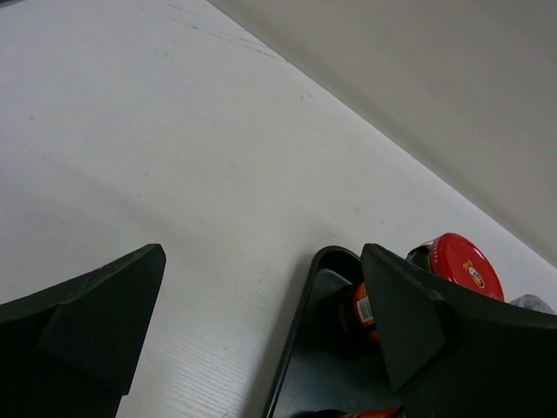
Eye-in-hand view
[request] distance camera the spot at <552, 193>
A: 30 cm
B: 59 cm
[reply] B
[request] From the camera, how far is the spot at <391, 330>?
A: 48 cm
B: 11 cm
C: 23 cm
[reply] B
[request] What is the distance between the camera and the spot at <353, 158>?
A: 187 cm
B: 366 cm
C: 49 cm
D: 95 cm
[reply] C
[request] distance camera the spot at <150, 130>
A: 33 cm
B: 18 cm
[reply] A
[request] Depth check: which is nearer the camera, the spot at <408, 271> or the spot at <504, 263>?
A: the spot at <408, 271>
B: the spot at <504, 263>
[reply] A
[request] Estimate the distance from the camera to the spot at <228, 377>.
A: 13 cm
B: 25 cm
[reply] B
